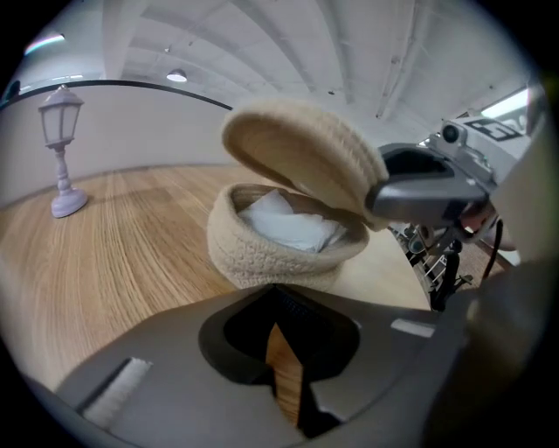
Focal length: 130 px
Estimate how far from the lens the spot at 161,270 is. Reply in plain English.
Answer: Looks like 0.10m.
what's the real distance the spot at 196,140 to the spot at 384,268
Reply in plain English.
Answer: About 0.69m.
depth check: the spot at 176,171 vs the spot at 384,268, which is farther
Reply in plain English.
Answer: I think the spot at 176,171.
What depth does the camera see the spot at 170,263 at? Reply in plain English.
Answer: Approximately 0.11m.
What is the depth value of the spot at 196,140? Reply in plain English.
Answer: 0.40m from the camera.
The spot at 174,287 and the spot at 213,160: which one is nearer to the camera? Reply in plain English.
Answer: Should be the spot at 174,287.
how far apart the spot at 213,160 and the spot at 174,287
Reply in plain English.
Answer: ~0.56m
